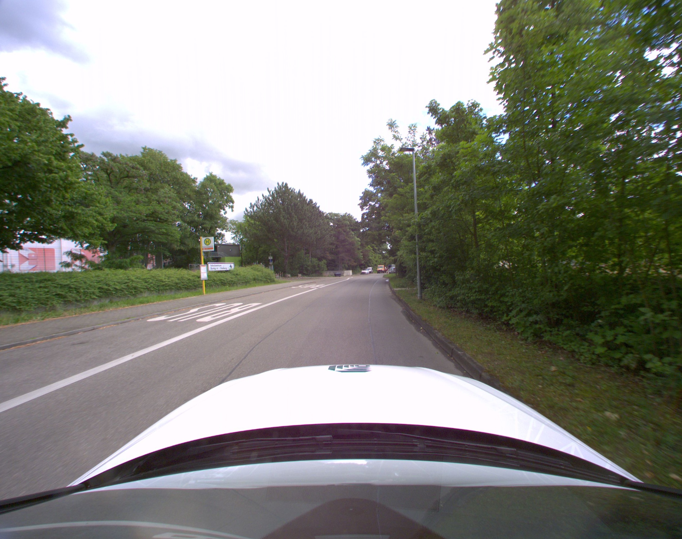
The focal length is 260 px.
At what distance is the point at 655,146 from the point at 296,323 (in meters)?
6.83

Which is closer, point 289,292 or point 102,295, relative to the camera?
point 102,295

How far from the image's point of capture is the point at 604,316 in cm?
349

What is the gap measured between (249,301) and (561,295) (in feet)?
36.9

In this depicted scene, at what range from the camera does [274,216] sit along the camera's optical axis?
35897mm

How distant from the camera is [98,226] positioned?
36.8 feet

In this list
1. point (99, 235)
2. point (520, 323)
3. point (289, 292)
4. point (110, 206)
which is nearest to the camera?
point (520, 323)

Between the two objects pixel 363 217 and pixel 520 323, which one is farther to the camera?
pixel 363 217

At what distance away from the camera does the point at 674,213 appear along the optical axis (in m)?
2.83

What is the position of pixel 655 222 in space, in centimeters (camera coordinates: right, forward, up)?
(356, 294, 51)

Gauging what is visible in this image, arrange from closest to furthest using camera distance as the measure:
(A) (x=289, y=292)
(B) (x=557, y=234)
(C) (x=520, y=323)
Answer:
(B) (x=557, y=234) < (C) (x=520, y=323) < (A) (x=289, y=292)

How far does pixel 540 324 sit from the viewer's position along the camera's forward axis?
4.56m

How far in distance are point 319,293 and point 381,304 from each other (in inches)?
240

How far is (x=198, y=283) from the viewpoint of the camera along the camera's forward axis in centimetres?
1602

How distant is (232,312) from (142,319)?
254cm

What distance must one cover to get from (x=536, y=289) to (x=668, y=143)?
3.23 m

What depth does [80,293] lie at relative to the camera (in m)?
9.90

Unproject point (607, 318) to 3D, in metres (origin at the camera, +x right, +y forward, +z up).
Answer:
(3.59, 3.50, -0.68)

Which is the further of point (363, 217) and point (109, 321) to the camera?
point (363, 217)

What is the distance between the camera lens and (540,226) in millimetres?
3748

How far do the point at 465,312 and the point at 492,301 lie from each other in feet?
5.07

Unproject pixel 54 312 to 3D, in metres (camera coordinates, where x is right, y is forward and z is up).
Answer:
(-9.80, 8.58, -1.46)

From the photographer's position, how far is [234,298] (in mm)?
13655
